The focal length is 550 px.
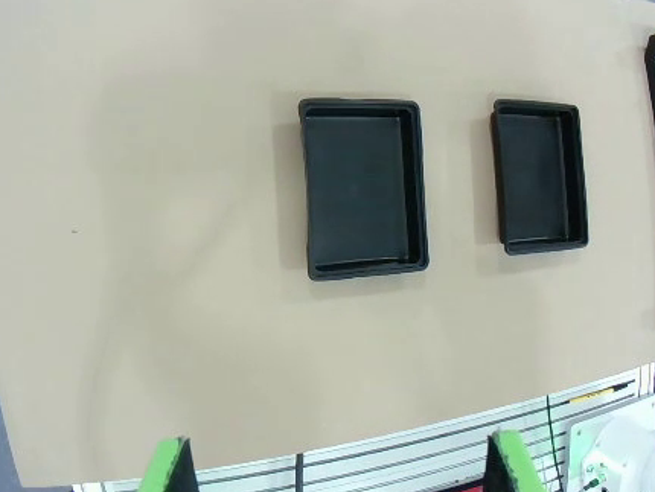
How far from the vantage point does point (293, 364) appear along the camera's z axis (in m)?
0.595

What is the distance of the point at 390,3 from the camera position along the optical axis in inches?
24.10

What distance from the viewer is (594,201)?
711mm

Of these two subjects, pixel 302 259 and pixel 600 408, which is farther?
pixel 600 408

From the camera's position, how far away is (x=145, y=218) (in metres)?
0.544

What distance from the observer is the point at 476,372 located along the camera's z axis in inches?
26.11

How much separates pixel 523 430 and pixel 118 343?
0.667 meters

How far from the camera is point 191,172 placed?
556 millimetres

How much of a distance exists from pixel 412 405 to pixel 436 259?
18.0 cm

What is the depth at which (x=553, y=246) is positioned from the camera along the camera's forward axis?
0.653m

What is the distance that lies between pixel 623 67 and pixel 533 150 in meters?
0.241

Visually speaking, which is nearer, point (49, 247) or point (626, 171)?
point (49, 247)

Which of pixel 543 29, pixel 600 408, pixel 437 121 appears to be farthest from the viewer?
pixel 600 408

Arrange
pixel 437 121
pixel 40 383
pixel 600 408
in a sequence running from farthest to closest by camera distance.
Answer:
1. pixel 600 408
2. pixel 437 121
3. pixel 40 383

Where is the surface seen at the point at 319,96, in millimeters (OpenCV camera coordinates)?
(-10, -166, 592)

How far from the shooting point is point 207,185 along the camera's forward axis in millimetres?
562

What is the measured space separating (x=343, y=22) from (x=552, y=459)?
0.797 m

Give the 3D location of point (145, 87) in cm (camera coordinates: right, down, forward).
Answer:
(-19.1, -16.8, 53.8)

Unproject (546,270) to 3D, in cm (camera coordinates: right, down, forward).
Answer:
(29.1, 3.0, 68.9)

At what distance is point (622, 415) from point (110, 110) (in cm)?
98.7

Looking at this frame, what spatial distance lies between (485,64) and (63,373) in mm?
616

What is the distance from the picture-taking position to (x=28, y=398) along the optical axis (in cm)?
51.1
